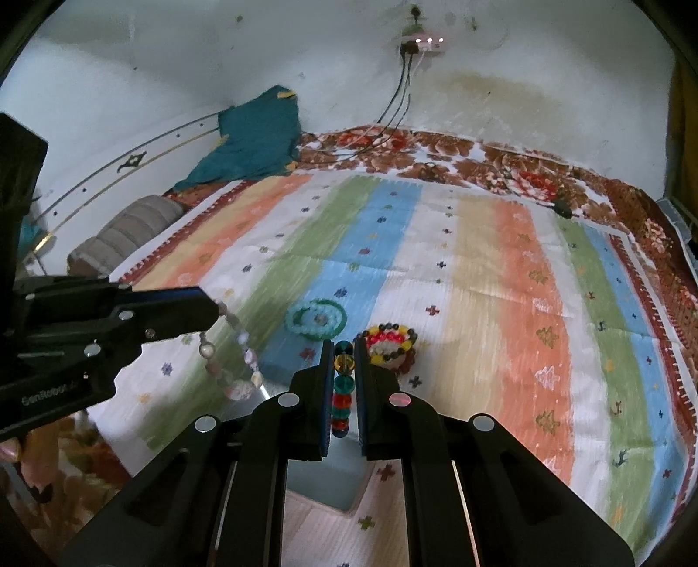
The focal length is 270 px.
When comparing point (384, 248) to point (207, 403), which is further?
point (384, 248)

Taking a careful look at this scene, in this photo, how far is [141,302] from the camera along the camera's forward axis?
9.2 cm

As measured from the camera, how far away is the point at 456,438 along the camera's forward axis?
2.54 inches

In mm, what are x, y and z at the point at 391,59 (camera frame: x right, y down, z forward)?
(160, -839, 728)

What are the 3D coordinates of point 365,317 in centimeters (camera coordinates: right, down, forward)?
(2.5, 4.6, 37.8)

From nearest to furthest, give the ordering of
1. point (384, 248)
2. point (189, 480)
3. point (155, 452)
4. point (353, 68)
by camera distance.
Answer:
point (189, 480) → point (155, 452) → point (384, 248) → point (353, 68)

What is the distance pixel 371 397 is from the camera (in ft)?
0.267

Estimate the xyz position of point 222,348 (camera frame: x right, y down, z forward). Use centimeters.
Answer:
(-17.8, 9.0, 34.3)

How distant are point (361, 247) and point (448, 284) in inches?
7.03

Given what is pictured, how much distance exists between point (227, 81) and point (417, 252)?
132.8 centimetres

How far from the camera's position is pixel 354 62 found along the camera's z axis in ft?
2.552

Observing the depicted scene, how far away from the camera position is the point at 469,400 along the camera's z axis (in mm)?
271

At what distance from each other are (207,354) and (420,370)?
255 millimetres

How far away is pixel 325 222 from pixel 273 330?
0.295m

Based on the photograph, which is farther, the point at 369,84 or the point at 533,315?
the point at 369,84

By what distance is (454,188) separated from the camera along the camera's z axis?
675 mm

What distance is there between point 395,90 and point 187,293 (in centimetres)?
104.6

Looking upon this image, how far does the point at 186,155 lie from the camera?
93.0 cm

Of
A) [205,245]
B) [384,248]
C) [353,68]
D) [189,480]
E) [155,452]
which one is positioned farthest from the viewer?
[353,68]

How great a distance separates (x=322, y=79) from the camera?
86.7 centimetres

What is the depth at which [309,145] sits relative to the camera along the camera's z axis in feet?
3.143

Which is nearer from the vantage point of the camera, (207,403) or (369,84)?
(207,403)

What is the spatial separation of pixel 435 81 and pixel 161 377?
113.4 cm
